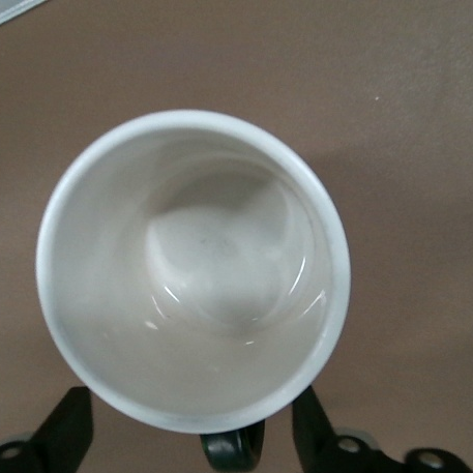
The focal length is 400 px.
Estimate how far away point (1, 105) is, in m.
0.22
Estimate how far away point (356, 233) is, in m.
0.19
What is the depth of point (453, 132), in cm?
17.8
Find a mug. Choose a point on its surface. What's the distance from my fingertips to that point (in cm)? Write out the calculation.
Where the fingertips would meet: pixel (192, 395), depth ≈ 16.4 cm
Mug: pixel (197, 269), depth ≈ 20.1 cm
Forward = object depth - fingertip depth = 20.1 - 16.4 = 3.7 cm
Right of the fingertips ≈ 0.0 cm
Down from the fingertips ≈ -5.0 cm
Total distance = √(forward² + right² + down²) = √(3.7² + 0.0² + (-5.0)²) = 6.2 cm
